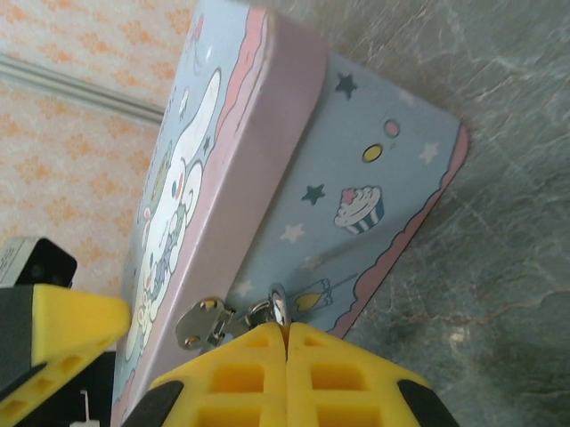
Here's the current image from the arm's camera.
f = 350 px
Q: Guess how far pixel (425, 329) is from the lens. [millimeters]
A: 111 millimeters
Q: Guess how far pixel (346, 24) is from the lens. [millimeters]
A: 190 millimeters
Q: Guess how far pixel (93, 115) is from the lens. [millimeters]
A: 750 millimeters
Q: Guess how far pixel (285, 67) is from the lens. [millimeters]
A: 79 millimeters
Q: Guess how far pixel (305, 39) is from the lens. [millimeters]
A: 81 millimeters
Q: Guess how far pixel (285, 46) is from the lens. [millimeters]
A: 78 millimeters
